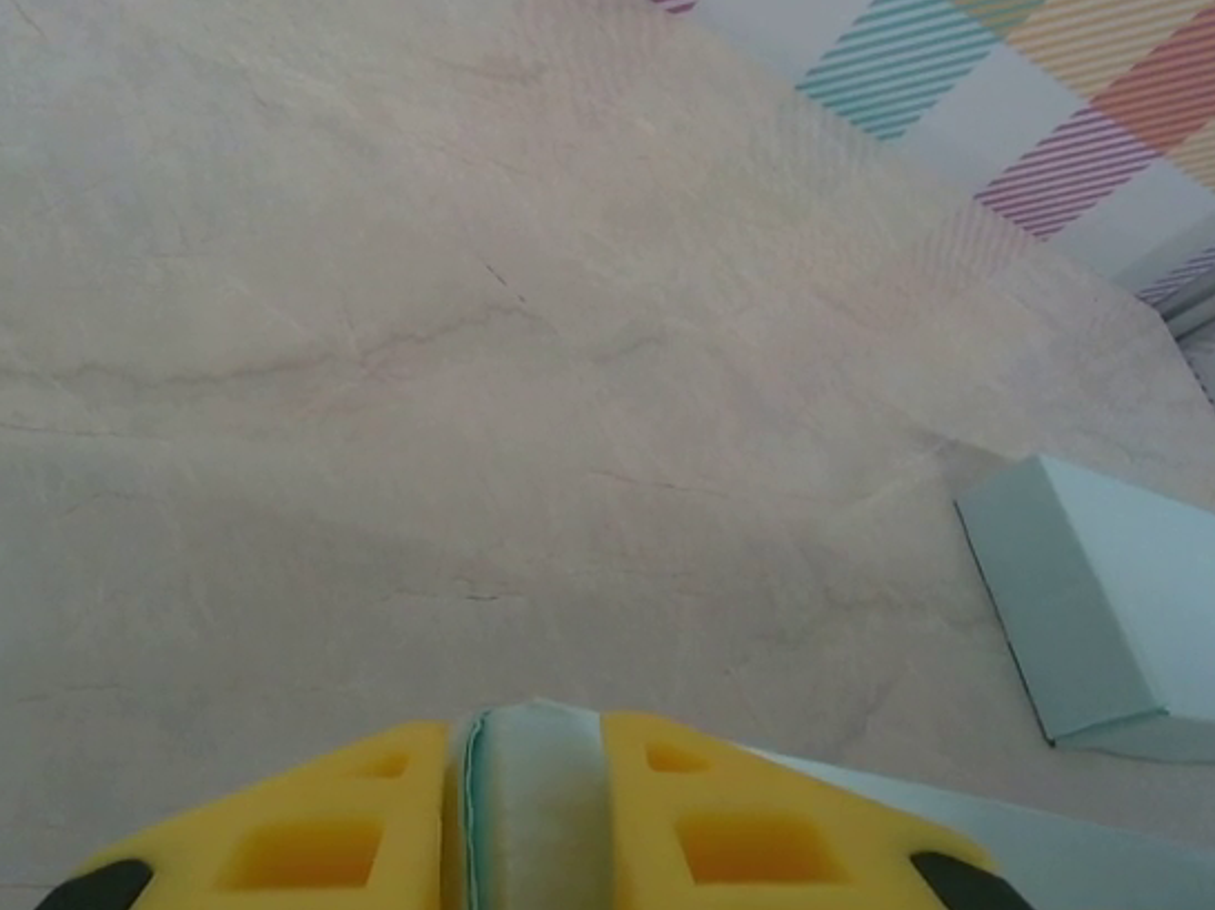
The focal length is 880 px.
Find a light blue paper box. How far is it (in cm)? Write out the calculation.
Pixel: (1113, 578)
Opposite edges: (1098, 476), (1098, 749)
Size in pixels = 749 − 476 = 273 px
True size ≈ 10.7 cm
Distance from the camera = focal length × true size / size in pixels = 880 × 10.7 / 273 = 34.5 cm
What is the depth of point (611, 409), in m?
0.28
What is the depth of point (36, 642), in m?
0.17
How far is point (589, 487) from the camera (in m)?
0.26
